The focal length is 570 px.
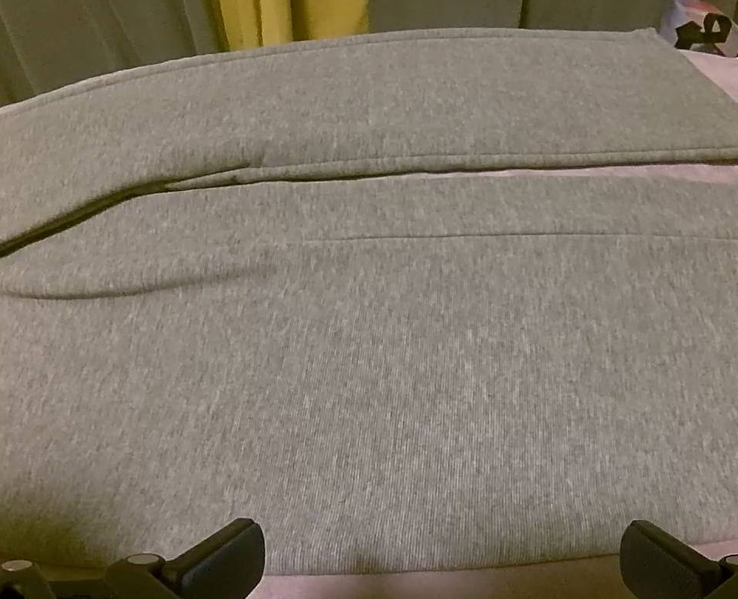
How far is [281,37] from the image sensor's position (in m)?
1.218

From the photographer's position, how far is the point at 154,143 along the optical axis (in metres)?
0.371

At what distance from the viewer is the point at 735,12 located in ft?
3.537

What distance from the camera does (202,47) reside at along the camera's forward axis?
1.264 meters

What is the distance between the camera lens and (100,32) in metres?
1.168

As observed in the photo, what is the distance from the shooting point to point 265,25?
1195 mm

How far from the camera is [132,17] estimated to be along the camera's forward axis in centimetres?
115.0
